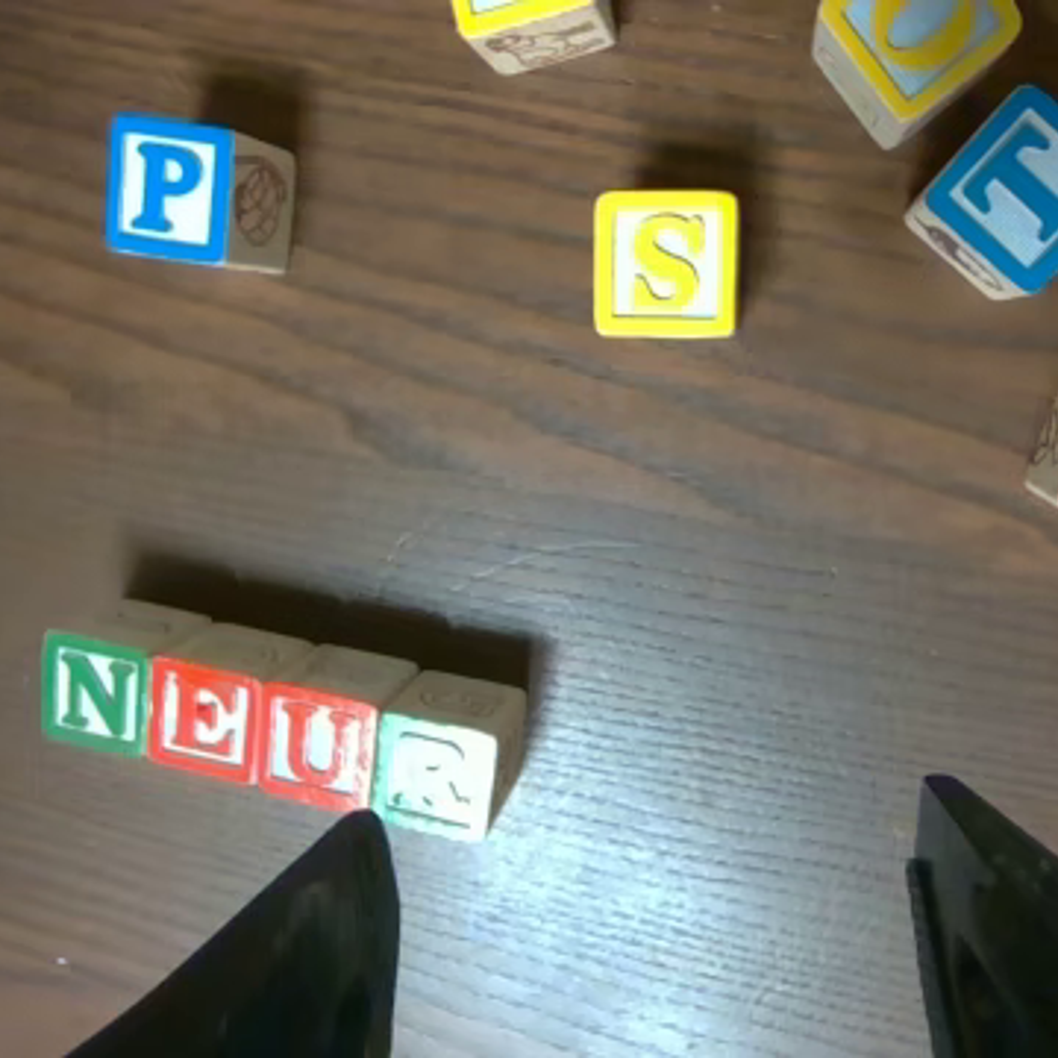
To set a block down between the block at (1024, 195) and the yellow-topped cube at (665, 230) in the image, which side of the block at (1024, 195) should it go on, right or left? left
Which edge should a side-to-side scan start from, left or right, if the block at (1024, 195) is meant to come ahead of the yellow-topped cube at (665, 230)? right
